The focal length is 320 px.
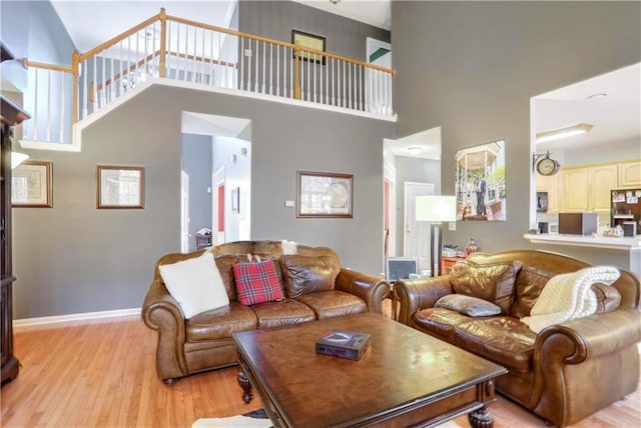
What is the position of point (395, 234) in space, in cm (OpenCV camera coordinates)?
(157, 43, 669)

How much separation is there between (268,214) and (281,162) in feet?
2.63

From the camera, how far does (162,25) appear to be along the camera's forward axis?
4.00 metres

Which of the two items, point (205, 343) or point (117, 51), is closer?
point (205, 343)

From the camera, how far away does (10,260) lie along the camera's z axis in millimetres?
2332

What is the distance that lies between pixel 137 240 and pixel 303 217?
226cm

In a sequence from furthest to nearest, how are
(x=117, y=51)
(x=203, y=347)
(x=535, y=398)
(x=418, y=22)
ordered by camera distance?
(x=117, y=51)
(x=418, y=22)
(x=203, y=347)
(x=535, y=398)

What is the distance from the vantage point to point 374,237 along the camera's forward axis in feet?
17.8

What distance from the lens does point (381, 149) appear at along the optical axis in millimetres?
5434

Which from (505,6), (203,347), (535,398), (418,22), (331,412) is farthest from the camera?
(418,22)

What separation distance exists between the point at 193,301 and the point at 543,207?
6.53 metres

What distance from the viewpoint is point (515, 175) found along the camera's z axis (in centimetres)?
367

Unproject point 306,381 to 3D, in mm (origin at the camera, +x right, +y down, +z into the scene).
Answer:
(-60, 746, 1417)

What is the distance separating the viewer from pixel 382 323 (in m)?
2.17

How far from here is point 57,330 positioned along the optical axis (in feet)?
11.2

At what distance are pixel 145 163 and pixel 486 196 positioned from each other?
430 cm

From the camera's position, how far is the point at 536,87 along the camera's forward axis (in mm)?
3475

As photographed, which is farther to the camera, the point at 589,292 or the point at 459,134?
the point at 459,134

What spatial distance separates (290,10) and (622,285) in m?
5.98

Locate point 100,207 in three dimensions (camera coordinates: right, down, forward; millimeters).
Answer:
(-2658, -79, 3854)

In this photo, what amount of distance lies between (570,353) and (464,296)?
3.49 feet

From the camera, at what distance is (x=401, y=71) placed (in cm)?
537

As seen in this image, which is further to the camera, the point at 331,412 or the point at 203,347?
the point at 203,347
